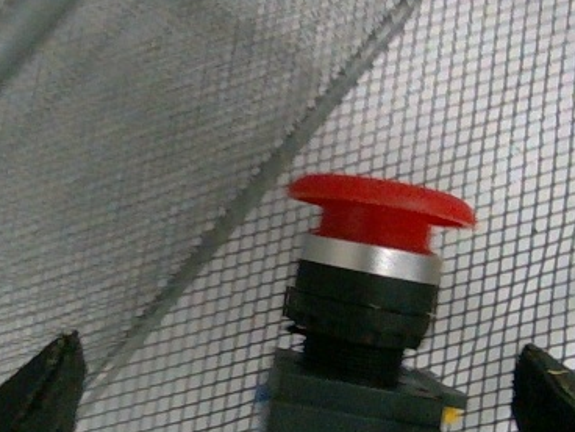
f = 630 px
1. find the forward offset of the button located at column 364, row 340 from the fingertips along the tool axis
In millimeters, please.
About 10 mm
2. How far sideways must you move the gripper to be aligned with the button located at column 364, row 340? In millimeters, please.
16 mm to the right
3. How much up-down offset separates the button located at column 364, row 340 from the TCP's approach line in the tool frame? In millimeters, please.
9 mm down
